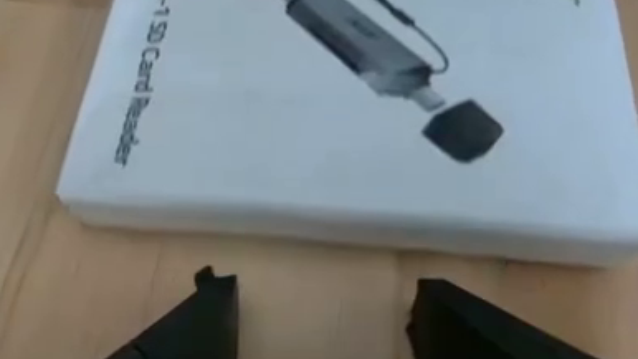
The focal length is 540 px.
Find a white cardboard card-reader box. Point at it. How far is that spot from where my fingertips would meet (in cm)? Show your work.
Where the fingertips would meet: at (334, 295), depth ≈ 10.9 cm
White cardboard card-reader box: at (283, 118), depth ≈ 10.8 cm
Forward = object depth − fingertip depth = 10.8 − 10.9 = -0.1 cm
Right of the fingertips ≈ -1.0 cm
Down from the fingertips ≈ -3.6 cm
Total distance = √(forward² + right² + down²) = √((-0.1)² + (-1.0)² + (-3.6)²) = 3.7 cm
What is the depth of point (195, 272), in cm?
11.0
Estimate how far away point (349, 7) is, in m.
0.119
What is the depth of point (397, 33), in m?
0.116
